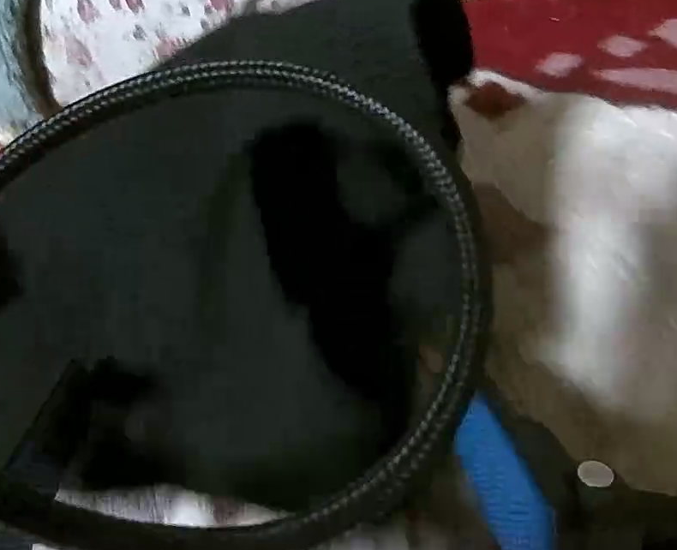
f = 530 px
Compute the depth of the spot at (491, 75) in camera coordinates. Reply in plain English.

That's 205 millimeters.

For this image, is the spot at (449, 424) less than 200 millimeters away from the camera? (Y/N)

Y

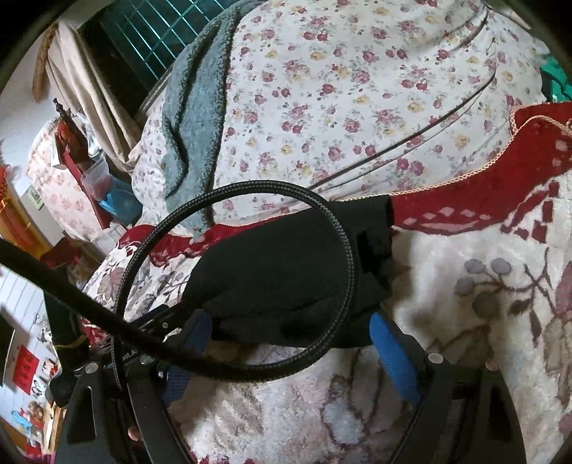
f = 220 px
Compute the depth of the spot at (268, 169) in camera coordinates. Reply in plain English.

That's 442 millimeters.

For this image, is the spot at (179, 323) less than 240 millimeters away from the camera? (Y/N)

Y

